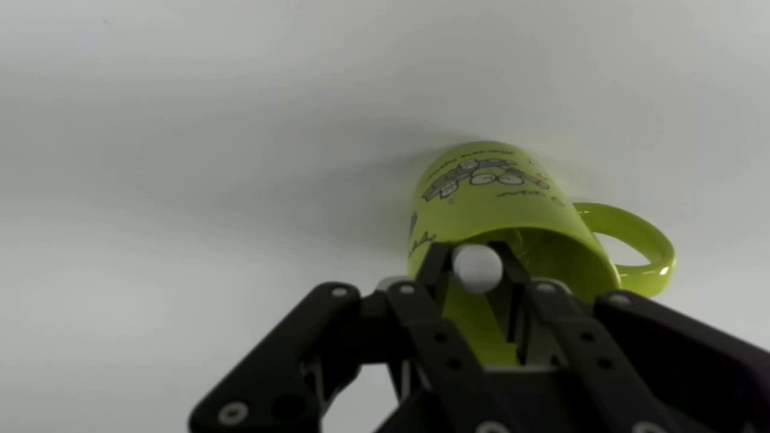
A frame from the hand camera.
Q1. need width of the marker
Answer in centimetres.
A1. 1.6

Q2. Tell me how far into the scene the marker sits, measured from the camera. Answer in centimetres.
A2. 14.5

